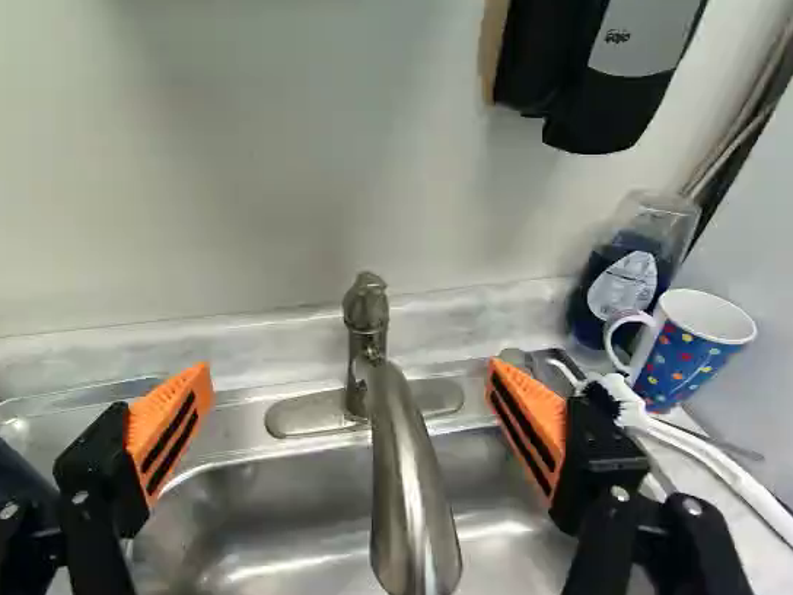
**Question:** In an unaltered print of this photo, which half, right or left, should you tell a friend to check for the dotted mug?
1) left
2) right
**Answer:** 2

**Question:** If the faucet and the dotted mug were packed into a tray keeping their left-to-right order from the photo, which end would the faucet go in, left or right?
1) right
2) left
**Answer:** 2

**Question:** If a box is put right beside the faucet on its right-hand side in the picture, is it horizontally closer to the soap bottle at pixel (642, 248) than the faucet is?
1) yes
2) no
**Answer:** 1

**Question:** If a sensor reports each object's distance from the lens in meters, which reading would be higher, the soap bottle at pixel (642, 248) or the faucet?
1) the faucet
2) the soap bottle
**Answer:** 2

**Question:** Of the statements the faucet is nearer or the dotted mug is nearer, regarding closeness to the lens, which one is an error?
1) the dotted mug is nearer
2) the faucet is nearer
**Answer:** 1

